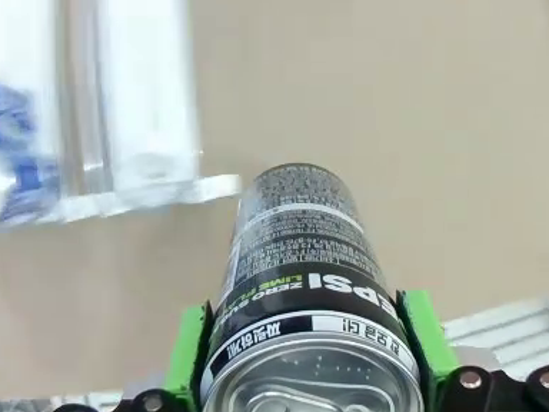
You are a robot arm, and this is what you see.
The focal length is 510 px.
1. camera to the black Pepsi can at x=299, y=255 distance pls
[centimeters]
~13.7 centimeters
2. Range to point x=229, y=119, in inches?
~17.2 inches
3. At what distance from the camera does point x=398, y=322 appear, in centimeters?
~12.1 centimeters
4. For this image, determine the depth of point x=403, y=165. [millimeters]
~460 millimeters
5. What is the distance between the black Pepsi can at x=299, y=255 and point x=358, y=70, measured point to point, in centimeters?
~34.8 centimeters
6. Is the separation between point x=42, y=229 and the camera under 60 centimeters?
yes
